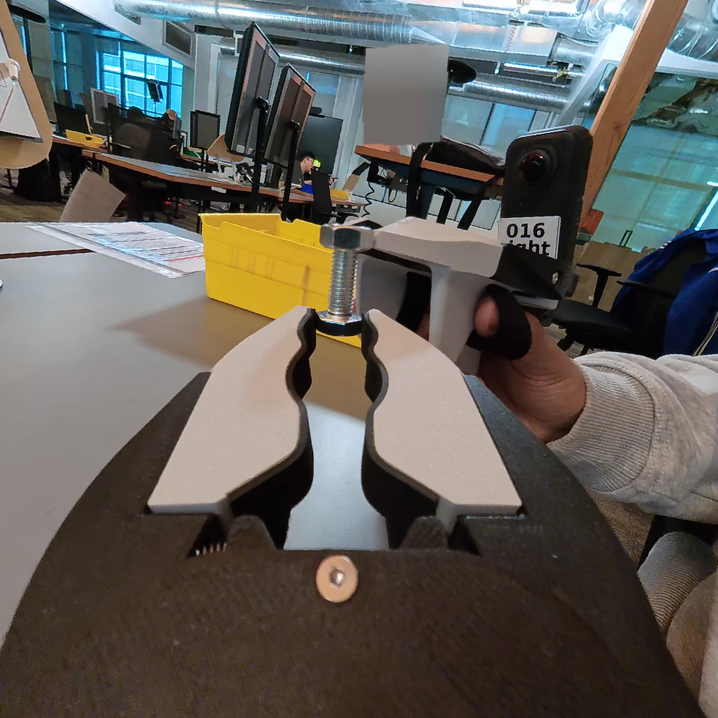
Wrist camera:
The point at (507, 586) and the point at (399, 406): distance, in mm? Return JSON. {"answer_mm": 41}
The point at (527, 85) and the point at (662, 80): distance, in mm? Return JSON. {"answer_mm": 1624}
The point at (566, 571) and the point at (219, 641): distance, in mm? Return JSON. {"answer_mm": 51}
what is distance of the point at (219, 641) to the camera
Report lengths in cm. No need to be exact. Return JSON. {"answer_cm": 5}
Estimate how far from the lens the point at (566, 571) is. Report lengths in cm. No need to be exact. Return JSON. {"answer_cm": 6}
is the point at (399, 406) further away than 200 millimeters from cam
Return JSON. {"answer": false}
